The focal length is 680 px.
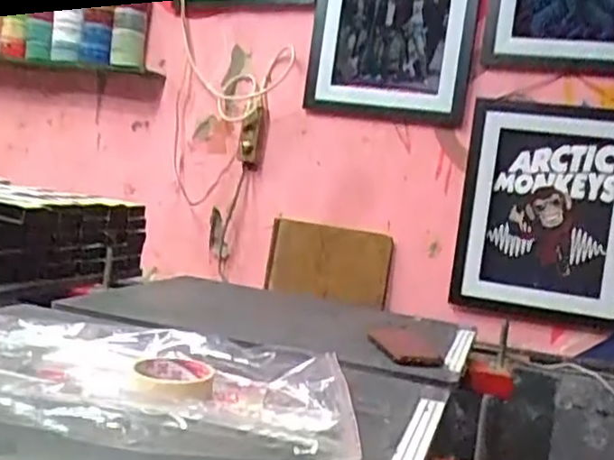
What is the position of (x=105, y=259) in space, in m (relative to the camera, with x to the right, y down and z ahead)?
(-0.433, 0.063, 1.491)

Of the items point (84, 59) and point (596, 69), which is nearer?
point (596, 69)

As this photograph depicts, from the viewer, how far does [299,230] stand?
1.78 metres

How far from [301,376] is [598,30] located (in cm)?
123.1

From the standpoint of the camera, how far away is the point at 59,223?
4.400 ft

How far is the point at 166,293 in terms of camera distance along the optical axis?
1.36 m

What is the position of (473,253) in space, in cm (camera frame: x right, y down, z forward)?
(42.5, 6.1, 171.3)

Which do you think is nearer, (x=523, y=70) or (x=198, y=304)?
(x=198, y=304)

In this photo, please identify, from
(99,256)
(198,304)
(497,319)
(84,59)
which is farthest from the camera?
(84,59)

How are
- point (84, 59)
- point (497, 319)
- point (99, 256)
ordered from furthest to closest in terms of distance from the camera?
point (84, 59)
point (497, 319)
point (99, 256)

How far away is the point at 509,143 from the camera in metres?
1.65

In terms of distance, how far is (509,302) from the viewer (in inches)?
67.78

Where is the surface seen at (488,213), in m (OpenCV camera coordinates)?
(0.461, -0.043, 1.710)

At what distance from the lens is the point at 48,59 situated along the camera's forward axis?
2.19m

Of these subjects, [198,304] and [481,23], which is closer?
[198,304]

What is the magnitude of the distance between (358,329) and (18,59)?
5.213 feet

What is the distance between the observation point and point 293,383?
78.6 cm

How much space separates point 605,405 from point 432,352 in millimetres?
570

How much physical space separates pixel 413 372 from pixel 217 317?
47.2 cm

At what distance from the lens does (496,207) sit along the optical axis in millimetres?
1709

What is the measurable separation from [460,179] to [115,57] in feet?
3.36

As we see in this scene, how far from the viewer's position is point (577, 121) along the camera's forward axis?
1.60 metres

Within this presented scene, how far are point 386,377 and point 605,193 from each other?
99.9 cm
